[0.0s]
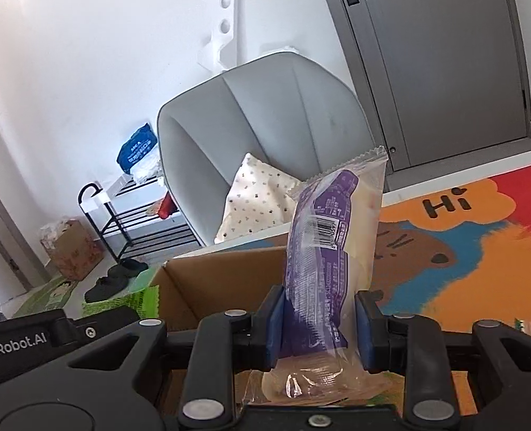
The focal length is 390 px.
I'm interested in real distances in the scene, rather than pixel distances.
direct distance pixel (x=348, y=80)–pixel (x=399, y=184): 55 centimetres
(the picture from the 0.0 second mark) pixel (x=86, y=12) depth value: 165 centimetres
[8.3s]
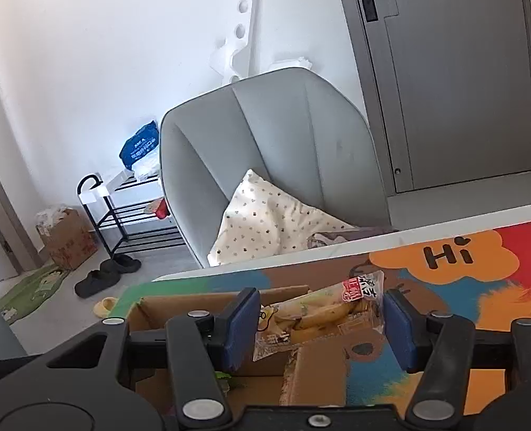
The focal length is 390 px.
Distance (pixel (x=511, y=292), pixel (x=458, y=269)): 6 centimetres
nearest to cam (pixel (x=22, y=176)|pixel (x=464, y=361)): Pixel (x=464, y=361)
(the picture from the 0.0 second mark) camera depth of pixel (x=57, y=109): 196 centimetres
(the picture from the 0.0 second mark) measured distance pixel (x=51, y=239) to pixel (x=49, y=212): 30 centimetres
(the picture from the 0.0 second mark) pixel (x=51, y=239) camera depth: 217 centimetres
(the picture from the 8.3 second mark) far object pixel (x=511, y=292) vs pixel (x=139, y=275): Pixel (x=139, y=275)
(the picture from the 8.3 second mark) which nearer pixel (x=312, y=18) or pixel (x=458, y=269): Pixel (x=458, y=269)
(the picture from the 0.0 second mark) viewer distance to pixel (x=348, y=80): 168 centimetres
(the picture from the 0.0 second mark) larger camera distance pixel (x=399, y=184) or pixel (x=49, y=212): Pixel (x=49, y=212)
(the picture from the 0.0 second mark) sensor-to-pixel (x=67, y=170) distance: 217 centimetres
